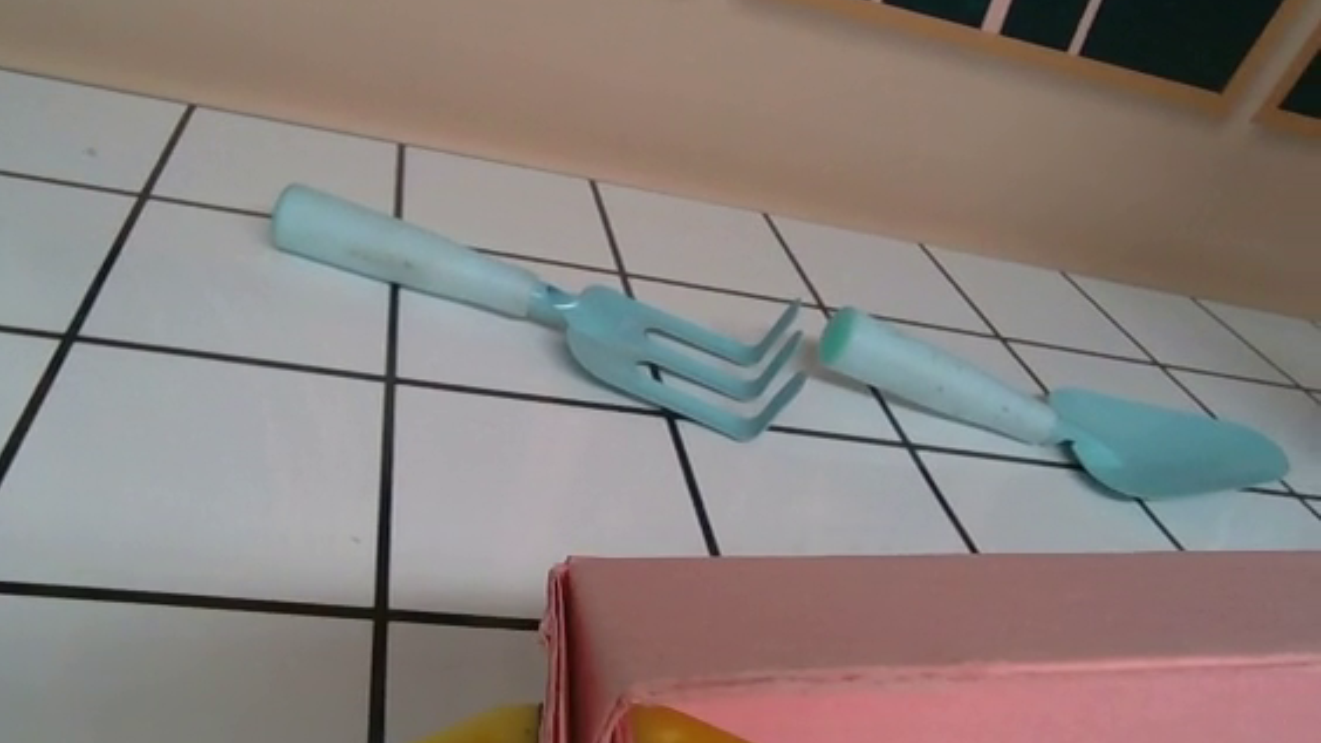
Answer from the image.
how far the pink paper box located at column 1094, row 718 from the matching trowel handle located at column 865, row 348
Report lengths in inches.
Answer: 10.5 inches
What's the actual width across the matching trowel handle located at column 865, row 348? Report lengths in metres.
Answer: 0.022 metres
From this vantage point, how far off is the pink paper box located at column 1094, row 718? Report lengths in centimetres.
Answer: 10.1 centimetres
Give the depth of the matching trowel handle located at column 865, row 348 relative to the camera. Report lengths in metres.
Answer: 0.355 metres
